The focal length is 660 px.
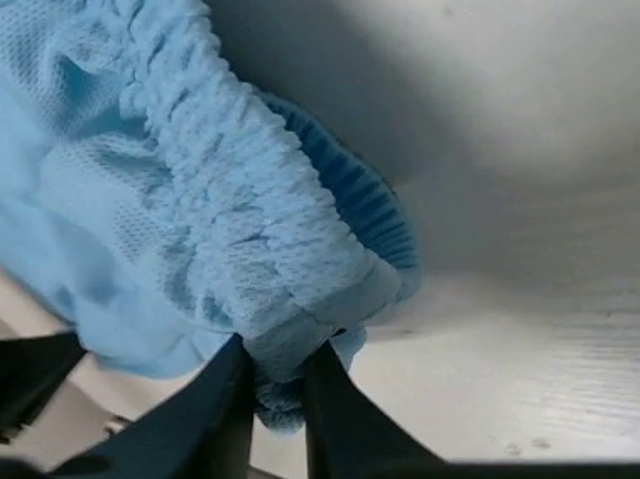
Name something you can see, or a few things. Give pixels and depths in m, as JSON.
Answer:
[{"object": "waistband", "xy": [225, 184], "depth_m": 0.135}]

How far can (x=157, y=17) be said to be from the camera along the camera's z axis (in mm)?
131

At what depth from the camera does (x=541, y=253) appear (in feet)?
0.438

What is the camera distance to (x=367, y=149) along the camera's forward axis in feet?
0.467

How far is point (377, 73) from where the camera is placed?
124 millimetres

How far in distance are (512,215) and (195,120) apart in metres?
0.066

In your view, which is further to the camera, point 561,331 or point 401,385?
point 401,385

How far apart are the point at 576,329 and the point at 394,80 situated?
2.68 inches

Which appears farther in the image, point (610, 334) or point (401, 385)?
point (401, 385)

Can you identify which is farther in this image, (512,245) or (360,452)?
(512,245)

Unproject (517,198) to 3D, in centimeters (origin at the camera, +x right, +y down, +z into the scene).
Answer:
(3.7, -0.8, 12.6)

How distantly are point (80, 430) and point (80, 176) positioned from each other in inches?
32.36

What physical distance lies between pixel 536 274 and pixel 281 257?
2.11 inches

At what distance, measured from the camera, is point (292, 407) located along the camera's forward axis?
0.138 metres

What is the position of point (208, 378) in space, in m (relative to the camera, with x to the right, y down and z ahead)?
(-0.018, 0.023, 0.108)

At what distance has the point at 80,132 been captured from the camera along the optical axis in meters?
0.176

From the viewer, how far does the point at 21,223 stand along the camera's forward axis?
32.5 cm

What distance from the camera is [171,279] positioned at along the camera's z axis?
16.8 centimetres
